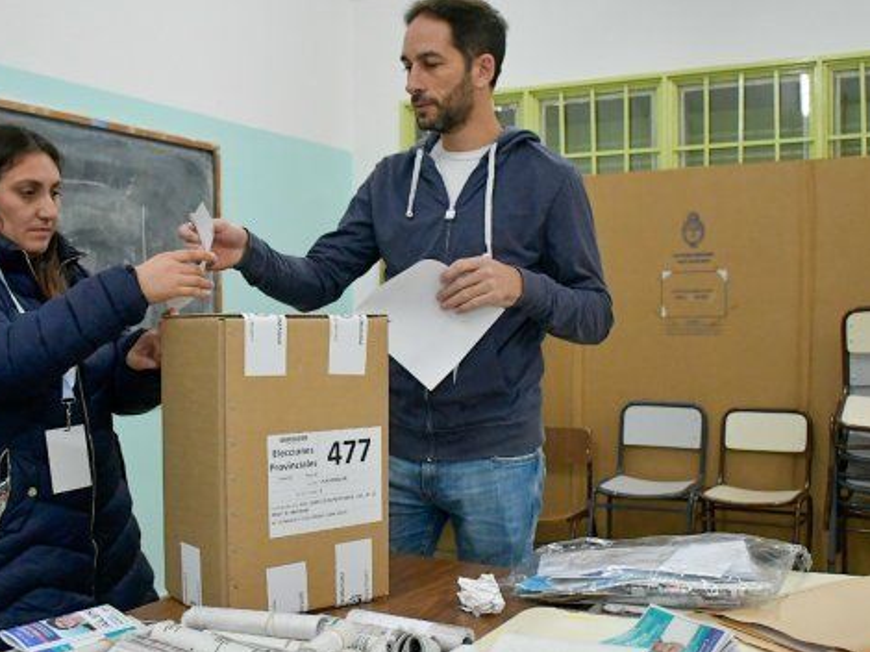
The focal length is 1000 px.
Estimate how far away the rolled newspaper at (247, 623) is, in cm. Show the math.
Edges: (181, 617), (322, 628)
Physical size ≈ 17.0 cm
Size in the image = sqrt((322 - 181)^2 + (628 - 617)^2) = 141 px
Depth = focal length * physical size / size in the image = 1000 * 17.0 / 141 = 120.6 cm
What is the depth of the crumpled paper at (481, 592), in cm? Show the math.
Edges: (456, 594), (503, 595)
Physical size ≈ 6.6 cm
Size in the image = sqrt((503 - 456)^2 + (595 - 594)^2) = 47 px
Depth = focal length * physical size / size in the image = 1000 * 6.6 / 47 = 140.4 cm
